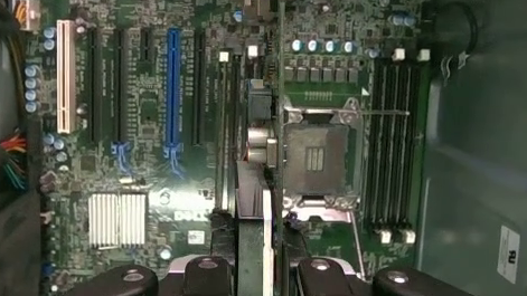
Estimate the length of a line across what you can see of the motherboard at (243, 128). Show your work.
Physical size ≈ 30.6 cm
Edges: (43, 134), (423, 124)
Size in the image = √((423 - 43)² + (134 - 124)²) = 380 px
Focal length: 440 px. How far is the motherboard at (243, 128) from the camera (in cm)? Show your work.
Distance = focal length · physical size / size in the image = 440 · 30.6 / 380 = 35.4 cm
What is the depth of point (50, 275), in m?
0.359
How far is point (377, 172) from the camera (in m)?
0.362
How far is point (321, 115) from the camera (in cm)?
35.4
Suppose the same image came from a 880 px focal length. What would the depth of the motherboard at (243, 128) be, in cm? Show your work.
Distance = focal length · physical size / size in the image = 880 · 30.6 / 380 = 70.9 cm
